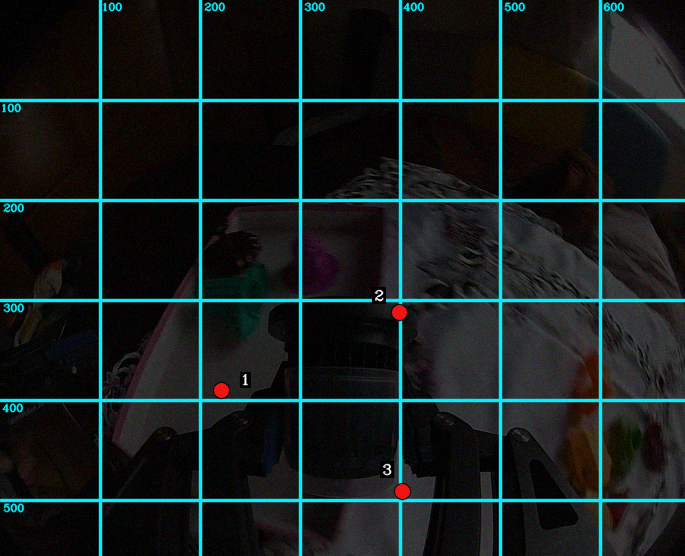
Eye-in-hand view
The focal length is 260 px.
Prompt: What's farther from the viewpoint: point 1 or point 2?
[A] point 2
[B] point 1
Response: B

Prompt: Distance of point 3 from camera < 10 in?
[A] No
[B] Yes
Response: B

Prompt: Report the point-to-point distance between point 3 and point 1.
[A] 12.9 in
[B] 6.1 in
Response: B

